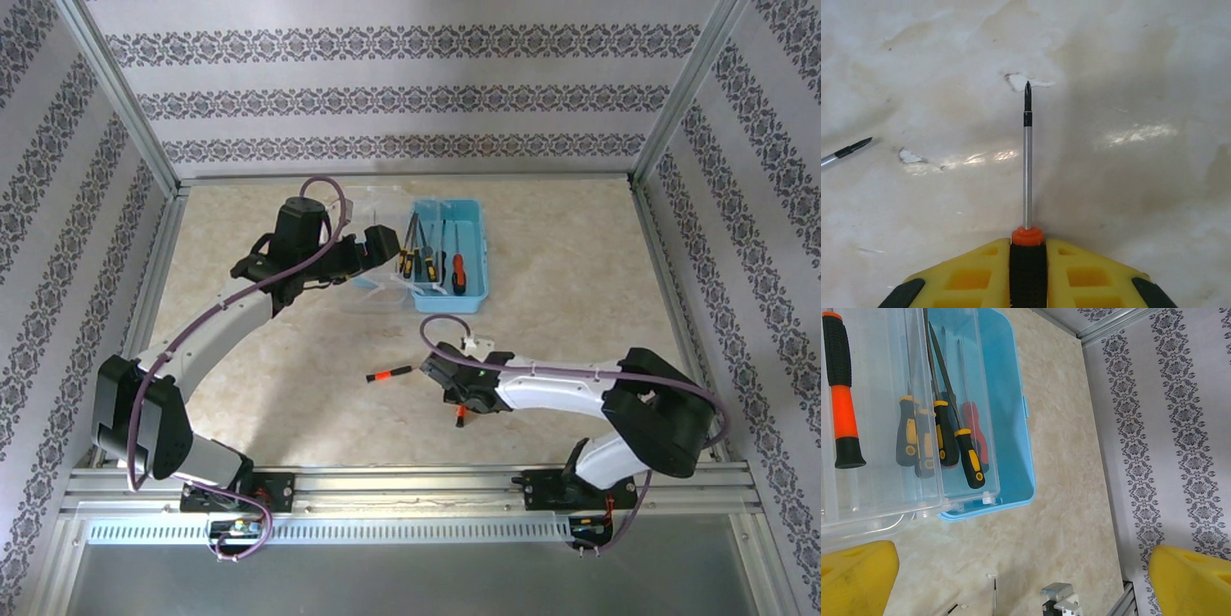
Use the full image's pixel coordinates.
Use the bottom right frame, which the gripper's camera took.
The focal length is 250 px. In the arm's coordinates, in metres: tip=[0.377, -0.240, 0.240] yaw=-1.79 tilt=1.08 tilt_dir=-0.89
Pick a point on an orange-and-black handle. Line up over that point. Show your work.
Orange-and-black handle: pixel (840, 404)
Spot straight below the gripper: (841, 545)
Gap right in the image ≈ -0.049 m
Gap up in the image ≈ 0.080 m
Image right, in the arm's axes = (cos(yaw), sin(yaw)) = (cos(-1.79), sin(-1.79)) = (-0.217, -0.976)
Image up, in the arm's axes = (-sin(yaw), cos(yaw)) = (0.976, -0.217)
Move = gap right * image right + gap up * image up = -0.049 * (-0.217, -0.976) + 0.080 * (0.976, -0.217) = (0.089, 0.030) m
New position = tip + move = (0.377, -0.240) + (0.089, 0.030) = (0.466, -0.210) m
Distance to move = sqrt(0.089^2 + 0.030^2) = 0.094 m
Lined up before the move (within 0.02 m)? 0.094 >= 0.02, so no
